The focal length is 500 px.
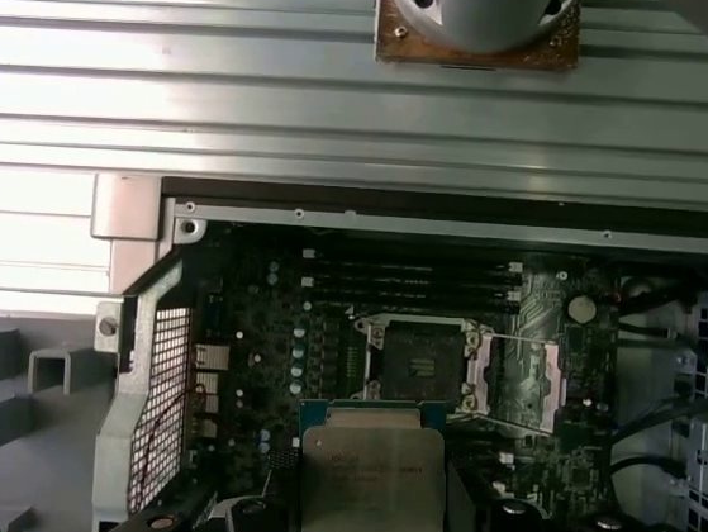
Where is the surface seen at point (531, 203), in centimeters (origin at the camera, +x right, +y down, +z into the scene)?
(7.9, -2.8, 22.6)

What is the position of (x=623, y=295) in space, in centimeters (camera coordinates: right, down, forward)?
(20.5, 2.3, 38.4)

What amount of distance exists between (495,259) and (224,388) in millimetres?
220

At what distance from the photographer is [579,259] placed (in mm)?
373

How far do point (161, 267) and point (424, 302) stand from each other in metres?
0.199

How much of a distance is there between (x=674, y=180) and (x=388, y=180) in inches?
8.92

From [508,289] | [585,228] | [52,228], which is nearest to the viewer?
[585,228]

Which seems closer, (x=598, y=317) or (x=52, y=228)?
(x=598, y=317)

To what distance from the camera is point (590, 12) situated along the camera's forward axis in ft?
1.333

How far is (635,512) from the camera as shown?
380 millimetres

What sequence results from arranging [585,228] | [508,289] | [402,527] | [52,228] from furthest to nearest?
[52,228] → [508,289] → [585,228] → [402,527]

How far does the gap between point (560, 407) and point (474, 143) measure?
0.208 meters

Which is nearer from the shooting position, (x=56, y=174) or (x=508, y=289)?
(x=508, y=289)

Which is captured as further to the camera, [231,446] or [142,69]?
[142,69]

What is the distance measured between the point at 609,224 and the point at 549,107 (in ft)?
0.699

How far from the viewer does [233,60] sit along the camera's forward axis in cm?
40.4

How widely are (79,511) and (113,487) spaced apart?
0.707 ft

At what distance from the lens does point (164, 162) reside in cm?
40.0

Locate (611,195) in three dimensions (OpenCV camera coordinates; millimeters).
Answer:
(203, -55, 400)

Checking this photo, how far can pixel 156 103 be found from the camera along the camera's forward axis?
40.3cm

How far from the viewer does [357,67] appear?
0.404m

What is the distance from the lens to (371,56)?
40.5 centimetres

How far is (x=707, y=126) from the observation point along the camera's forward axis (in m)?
0.403
